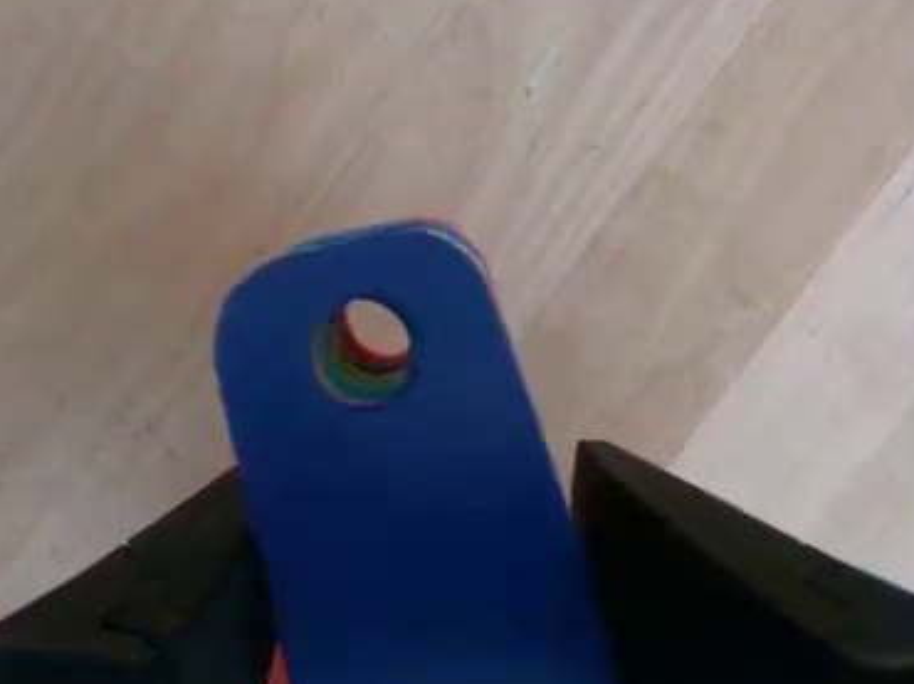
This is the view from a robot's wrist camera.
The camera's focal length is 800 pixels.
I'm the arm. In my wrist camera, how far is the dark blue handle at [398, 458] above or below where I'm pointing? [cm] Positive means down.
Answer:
-1.7
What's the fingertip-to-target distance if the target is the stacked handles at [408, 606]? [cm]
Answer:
3.1
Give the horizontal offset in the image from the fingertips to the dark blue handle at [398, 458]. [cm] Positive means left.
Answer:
0.6
